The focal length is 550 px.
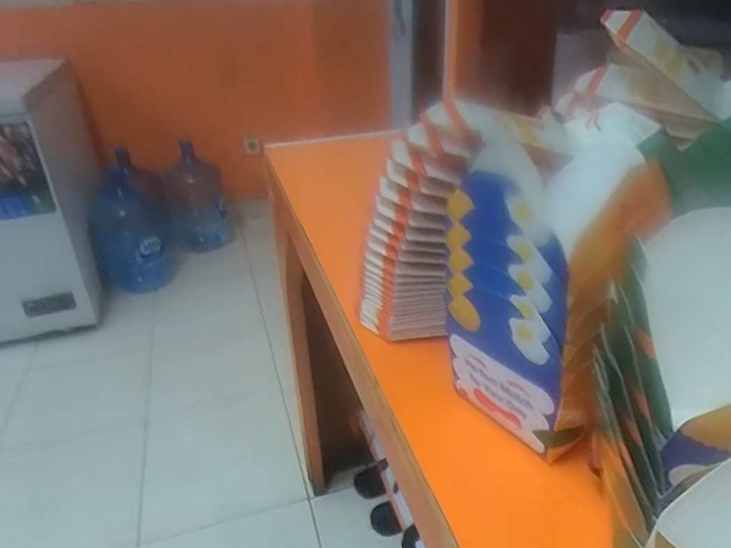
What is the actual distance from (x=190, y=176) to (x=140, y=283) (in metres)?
0.48

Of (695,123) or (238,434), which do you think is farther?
(238,434)

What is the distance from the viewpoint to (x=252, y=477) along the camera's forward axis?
1.41m

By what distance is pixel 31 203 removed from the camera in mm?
1723

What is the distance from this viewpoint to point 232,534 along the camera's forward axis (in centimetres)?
126.4

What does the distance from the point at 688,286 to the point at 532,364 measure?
0.316 feet

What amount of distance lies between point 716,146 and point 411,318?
1.002 feet

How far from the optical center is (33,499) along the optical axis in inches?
55.25

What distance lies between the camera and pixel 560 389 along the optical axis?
323 mm

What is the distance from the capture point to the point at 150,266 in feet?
6.79

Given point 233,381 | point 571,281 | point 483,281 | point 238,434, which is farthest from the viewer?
point 233,381

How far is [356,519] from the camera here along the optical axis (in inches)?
49.96

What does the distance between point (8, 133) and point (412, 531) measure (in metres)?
1.57

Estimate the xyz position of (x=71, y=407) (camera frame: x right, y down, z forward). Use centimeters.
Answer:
(-93.6, 42.4, 175.0)

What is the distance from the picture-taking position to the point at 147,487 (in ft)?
4.58

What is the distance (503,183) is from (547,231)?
0.121 ft

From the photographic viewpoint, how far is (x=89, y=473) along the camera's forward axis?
1488 millimetres

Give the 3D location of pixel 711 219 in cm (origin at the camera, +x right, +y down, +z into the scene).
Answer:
(17.1, -2.7, 27.2)

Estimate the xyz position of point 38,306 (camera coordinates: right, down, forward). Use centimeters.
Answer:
(-112.9, 11.2, 189.9)

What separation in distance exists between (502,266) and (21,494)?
1.57 m

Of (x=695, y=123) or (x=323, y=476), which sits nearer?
(x=695, y=123)

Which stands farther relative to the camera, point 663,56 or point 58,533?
point 58,533

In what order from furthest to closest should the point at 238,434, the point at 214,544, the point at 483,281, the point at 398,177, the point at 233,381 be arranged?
the point at 233,381 > the point at 238,434 > the point at 214,544 > the point at 398,177 > the point at 483,281
